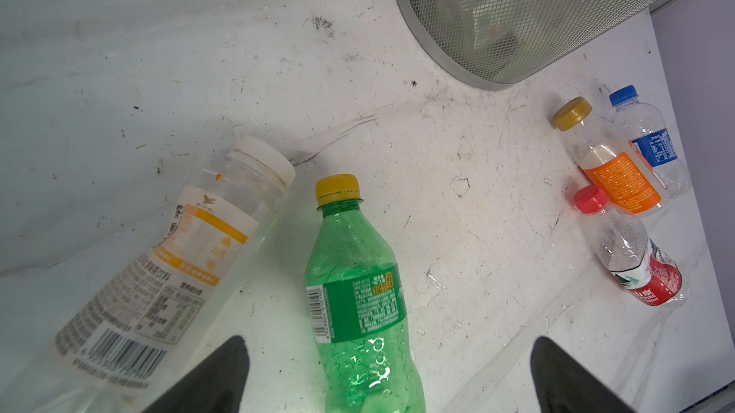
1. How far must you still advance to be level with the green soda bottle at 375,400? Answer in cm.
Still 3.4 cm.
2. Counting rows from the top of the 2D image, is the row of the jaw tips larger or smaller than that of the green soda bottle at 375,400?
The row number is smaller for the jaw tips.
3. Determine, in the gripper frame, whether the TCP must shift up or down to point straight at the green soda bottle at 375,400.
For pointing at the green soda bottle at 375,400, the required vertical shift in the end effector's frame is down.
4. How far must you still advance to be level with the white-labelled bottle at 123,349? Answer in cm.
Still 1.9 cm.
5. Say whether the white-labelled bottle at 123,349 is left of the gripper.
yes
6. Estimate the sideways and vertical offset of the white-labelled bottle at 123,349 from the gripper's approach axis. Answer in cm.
The gripper should go 11.2 cm left and 2.1 cm down.
